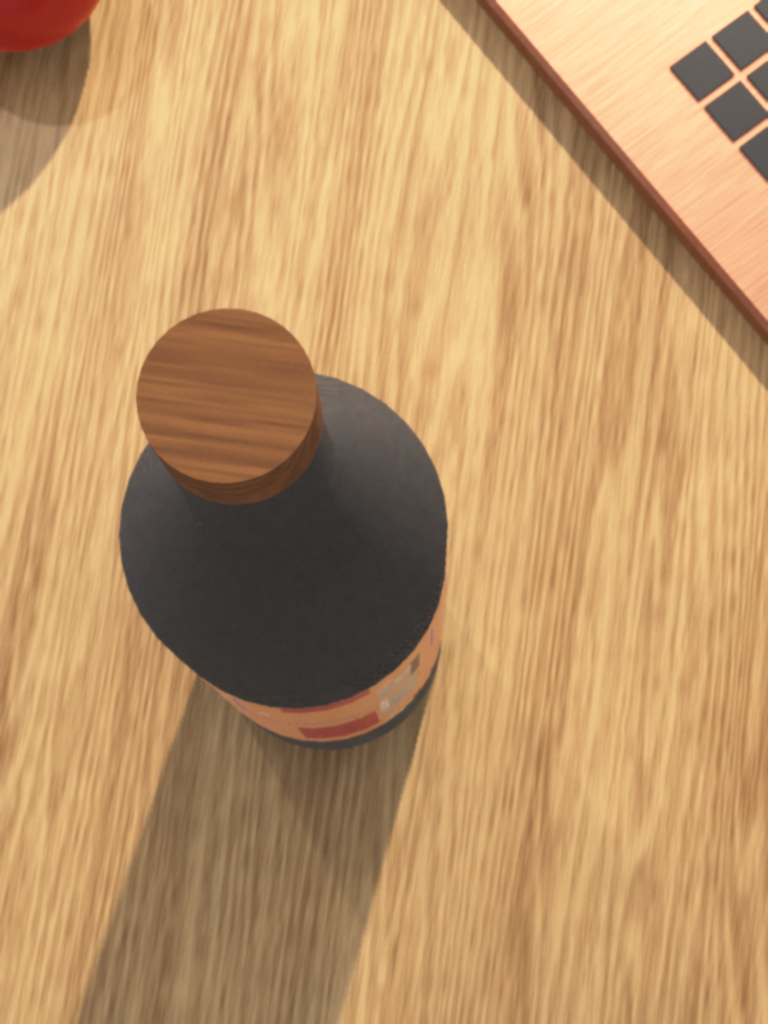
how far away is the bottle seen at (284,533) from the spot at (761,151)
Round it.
13 inches.
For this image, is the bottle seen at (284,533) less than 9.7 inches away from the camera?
No.
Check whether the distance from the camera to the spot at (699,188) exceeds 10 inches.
Yes.
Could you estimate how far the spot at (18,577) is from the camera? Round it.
23 inches.
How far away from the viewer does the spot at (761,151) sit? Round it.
24 inches.
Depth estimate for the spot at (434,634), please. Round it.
18 inches.
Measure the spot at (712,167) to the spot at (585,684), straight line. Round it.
7 inches.
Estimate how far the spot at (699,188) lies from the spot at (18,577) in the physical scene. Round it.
11 inches.
